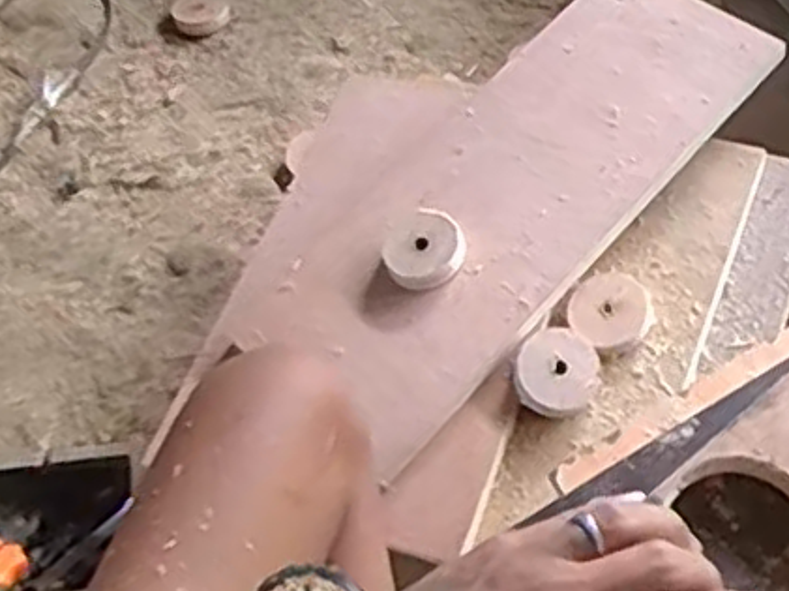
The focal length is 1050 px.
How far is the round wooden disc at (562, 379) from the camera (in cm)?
77.4
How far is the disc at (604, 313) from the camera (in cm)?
80.3
